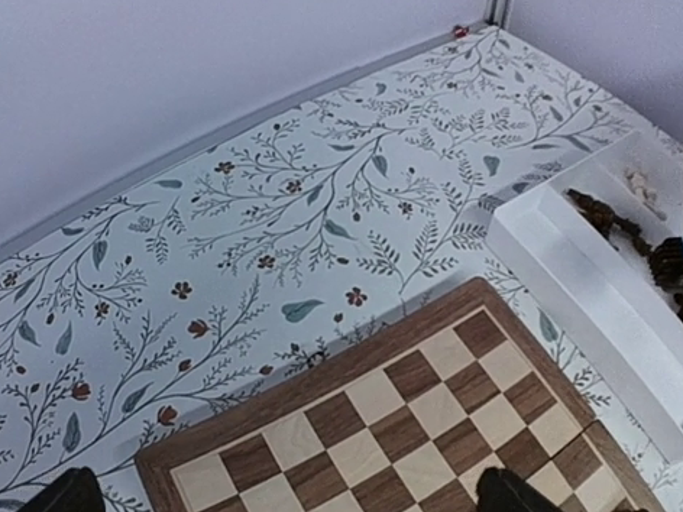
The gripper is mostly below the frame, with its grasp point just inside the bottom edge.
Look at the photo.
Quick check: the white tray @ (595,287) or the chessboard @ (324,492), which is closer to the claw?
chessboard
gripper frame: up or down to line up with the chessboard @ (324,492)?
down
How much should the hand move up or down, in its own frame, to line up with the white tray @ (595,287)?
down: 4.1 inches
